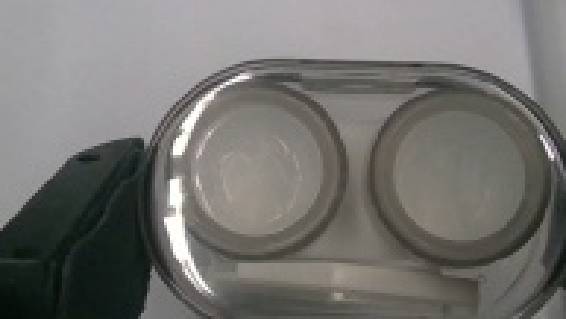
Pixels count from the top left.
Guess how far point x=397, y=10 is from the lens.
=> 168 millimetres
Please identify which of point x=485, y=311 and point x=456, y=42 is nearest the camera.
=> Point x=485, y=311
What's the depth to point x=482, y=311?
=> 84 millimetres
Quick one: depth of point x=453, y=264?
=> 81 millimetres
In the actual world, point x=115, y=194 is how far from point x=456, y=42?
=> 115 millimetres
Give the depth of point x=95, y=206 relative to the camera.
=> 77 millimetres
depth of point x=115, y=194
=> 80 millimetres
